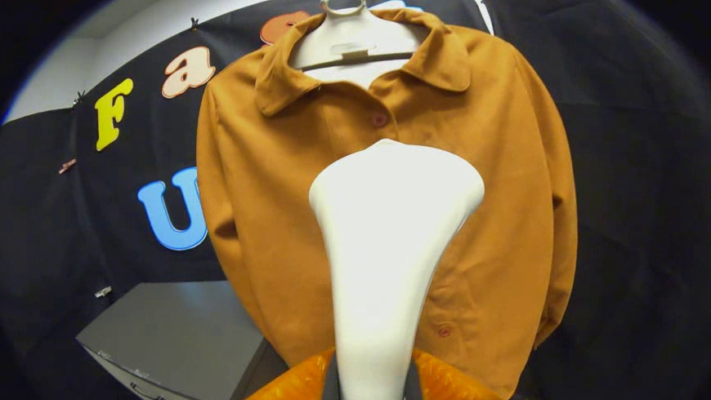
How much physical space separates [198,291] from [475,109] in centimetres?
59.3

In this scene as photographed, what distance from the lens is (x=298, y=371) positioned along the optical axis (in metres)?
0.099

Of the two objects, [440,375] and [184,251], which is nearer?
[440,375]

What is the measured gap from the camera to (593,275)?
0.477m

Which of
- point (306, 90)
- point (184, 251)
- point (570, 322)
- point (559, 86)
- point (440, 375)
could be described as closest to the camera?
point (440, 375)

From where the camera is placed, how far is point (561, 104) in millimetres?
591

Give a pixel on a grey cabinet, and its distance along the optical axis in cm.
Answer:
(180, 339), 30.2 cm

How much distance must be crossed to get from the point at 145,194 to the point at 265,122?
3.043 ft

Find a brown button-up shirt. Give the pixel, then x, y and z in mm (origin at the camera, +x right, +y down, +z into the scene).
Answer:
[513,201], at (167, -4, 250)

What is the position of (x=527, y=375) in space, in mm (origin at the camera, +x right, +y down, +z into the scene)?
(645, 726, 628)

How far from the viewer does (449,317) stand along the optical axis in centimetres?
26.4

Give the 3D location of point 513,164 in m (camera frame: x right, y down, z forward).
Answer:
(0.166, -0.049, 0.248)

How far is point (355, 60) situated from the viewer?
9.99 inches

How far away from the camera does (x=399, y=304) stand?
10.8 cm

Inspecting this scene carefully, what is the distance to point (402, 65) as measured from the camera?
24.6cm

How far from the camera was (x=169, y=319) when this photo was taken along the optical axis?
36.5cm

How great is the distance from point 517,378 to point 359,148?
46.1 centimetres

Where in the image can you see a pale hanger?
(352, 37)

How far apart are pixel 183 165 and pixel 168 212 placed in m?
0.217

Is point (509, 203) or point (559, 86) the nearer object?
point (509, 203)

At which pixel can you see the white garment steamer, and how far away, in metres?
[387,250], 0.118 metres
